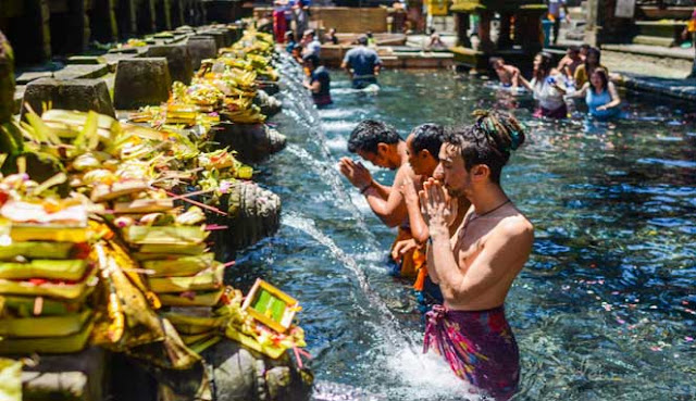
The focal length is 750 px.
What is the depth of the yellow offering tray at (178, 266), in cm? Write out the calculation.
Endpoints: (143, 269), (217, 262)
Real size ~ 28.6 cm
Apparent size = sqrt((217 - 143)**2 + (269 - 262)**2) = 74 px
Distance from the camera = focal length * real size / apparent size = 750 * 28.6 / 74 = 289.9 cm
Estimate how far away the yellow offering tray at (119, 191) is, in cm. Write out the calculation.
Endpoints: (90, 195), (150, 185)
Real size ~ 23.7 cm
Apparent size = sqrt((150 - 90)**2 + (195 - 185)**2) = 61 px
Distance from the camera = focal length * real size / apparent size = 750 * 23.7 / 61 = 291.4 cm
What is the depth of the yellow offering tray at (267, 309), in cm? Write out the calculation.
Endpoints: (246, 294), (293, 323)
Real size ~ 23.7 cm
Apparent size = sqrt((293 - 246)**2 + (323 - 294)**2) = 55 px
Distance from the camera = focal length * real size / apparent size = 750 * 23.7 / 55 = 323.2 cm
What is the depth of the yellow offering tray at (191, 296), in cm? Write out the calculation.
Endpoints: (158, 297), (225, 290)
Real size ~ 26.0 cm
Apparent size = sqrt((225 - 158)**2 + (297 - 290)**2) = 67 px
Distance from the camera = focal length * real size / apparent size = 750 * 26.0 / 67 = 291.0 cm
